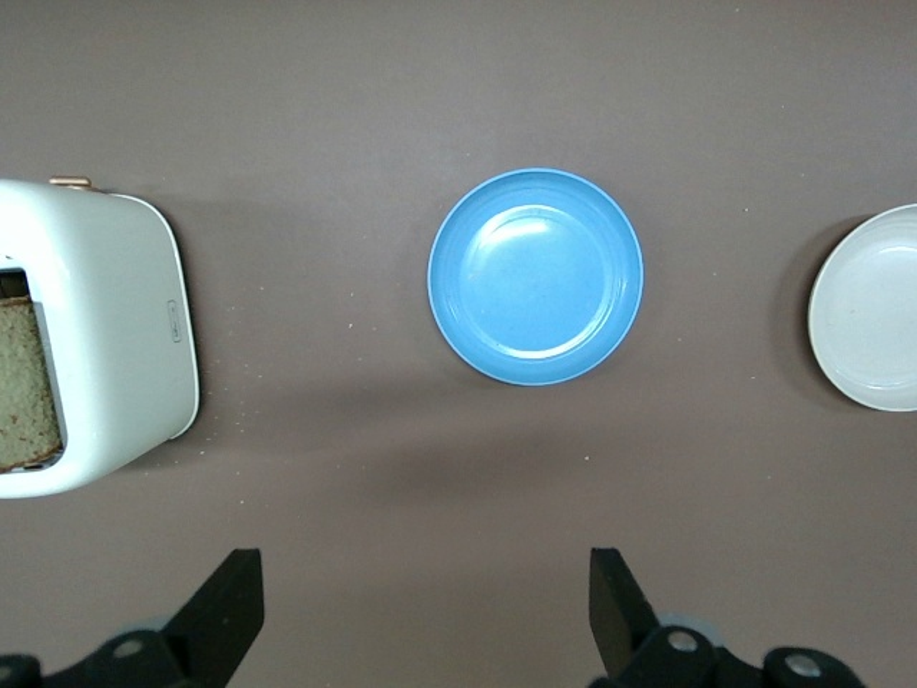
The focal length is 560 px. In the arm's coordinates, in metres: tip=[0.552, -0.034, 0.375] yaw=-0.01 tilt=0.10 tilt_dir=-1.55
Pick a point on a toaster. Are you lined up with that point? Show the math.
Toaster: pixel (102, 344)
Where the gripper would land: (450, 346)
Offset right in the image ≈ -0.245 m
Offset up in the image ≈ 0.028 m
Image right, in the arm's axes = (cos(yaw), sin(yaw)) = (cos(-0.01), sin(-0.01)) = (1.000, -0.010)
Image up, in the arm's axes = (-sin(yaw), cos(yaw)) = (0.010, 1.000)
Move = offset right × image right + offset up × image up = -0.245 × (1.000, -0.010) + 0.028 × (0.010, 1.000) = (-0.245, 0.030) m
New position = tip + move = (0.552, -0.034) + (-0.245, 0.030) = (0.307, -0.004) m
Distance to move = √((-0.245)² + 0.030²) = 0.247 m
Lined up (within 0.02 m)? 0.247 ≥ 0.02, so no
